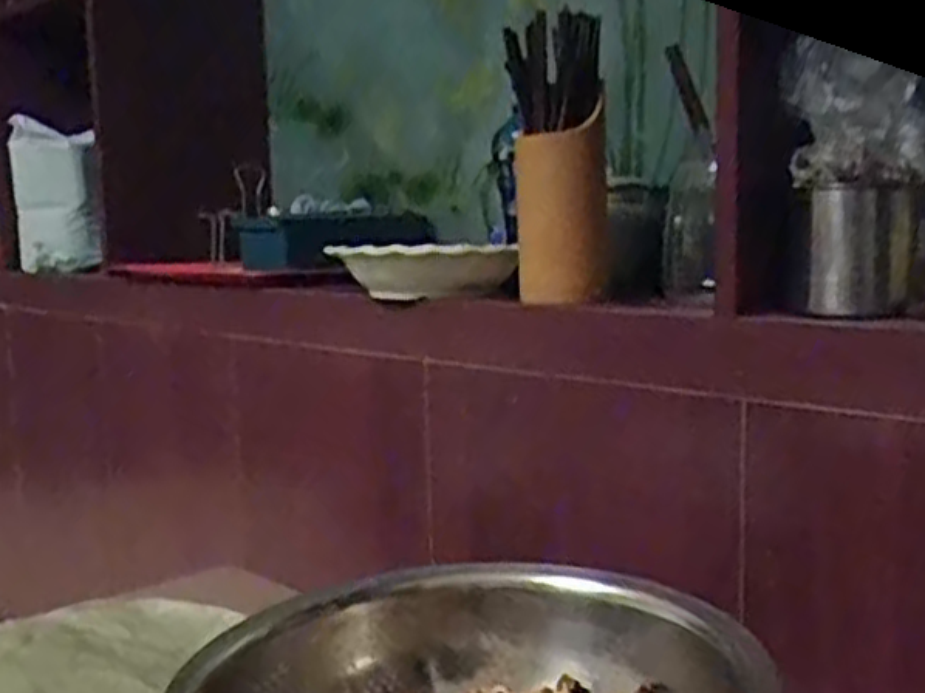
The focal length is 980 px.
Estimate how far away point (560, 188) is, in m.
0.892
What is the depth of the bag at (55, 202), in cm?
174.3
